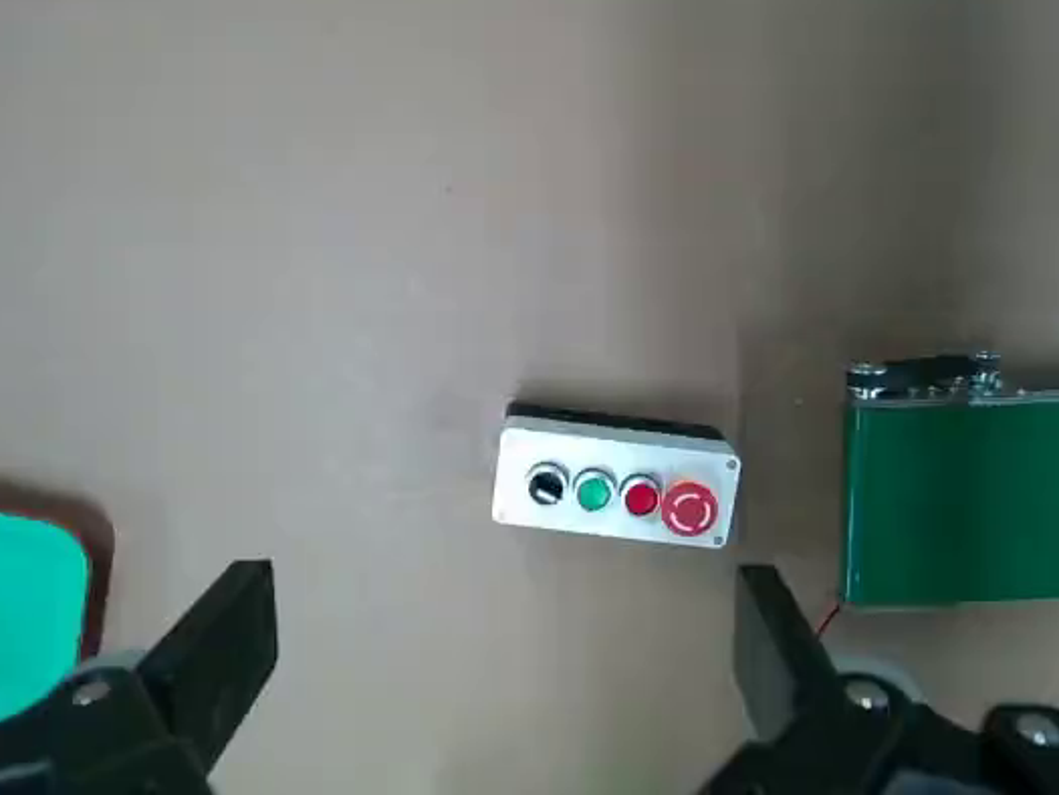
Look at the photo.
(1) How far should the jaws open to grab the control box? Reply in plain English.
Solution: Just about 8.5 centimeters.
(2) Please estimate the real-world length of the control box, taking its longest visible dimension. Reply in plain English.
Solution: Around 16.8 centimeters, longest side.
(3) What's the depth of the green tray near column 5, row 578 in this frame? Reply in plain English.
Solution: Somewhere near 61.6 centimeters.
